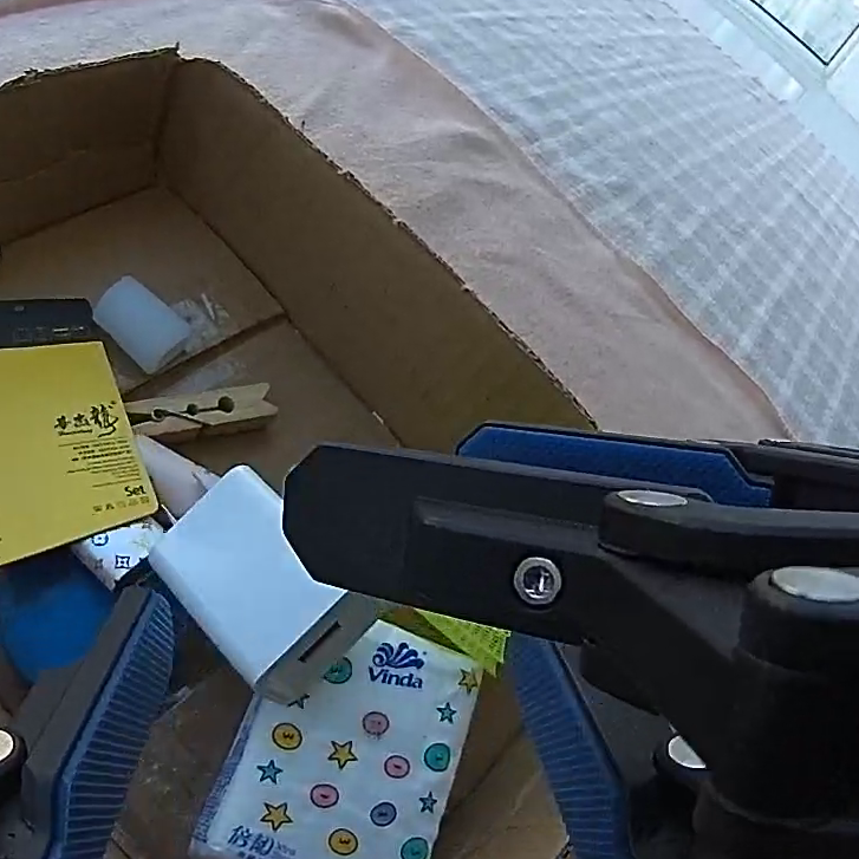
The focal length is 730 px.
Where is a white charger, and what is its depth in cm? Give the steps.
Location: (251, 583)
Edges: (190, 507), (328, 663)
Size in the image = √((328 − 190)² + (663 − 507)²) = 208 px
True size ≈ 4.9 cm
Distance from the camera = focal length × true size ÷ size in the image = 730 × 4.9 ÷ 208 = 17.2 cm
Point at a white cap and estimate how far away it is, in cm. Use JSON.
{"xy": [144, 323], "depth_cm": 22.4}
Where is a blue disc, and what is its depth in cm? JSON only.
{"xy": [50, 624], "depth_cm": 16.6}
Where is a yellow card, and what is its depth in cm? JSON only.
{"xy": [44, 453], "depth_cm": 18.4}
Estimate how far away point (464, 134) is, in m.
0.383
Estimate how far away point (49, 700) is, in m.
0.083
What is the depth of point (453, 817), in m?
0.186
